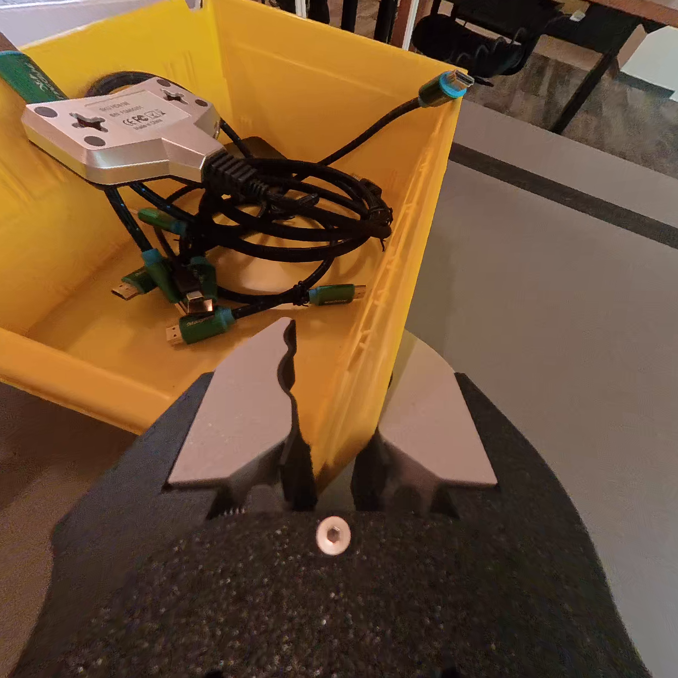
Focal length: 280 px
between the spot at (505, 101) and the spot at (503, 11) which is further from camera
the spot at (505, 101)

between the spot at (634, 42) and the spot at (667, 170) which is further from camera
the spot at (634, 42)

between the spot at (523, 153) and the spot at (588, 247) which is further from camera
the spot at (523, 153)

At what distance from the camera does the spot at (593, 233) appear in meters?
0.314 m

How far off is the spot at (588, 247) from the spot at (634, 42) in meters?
4.696 m

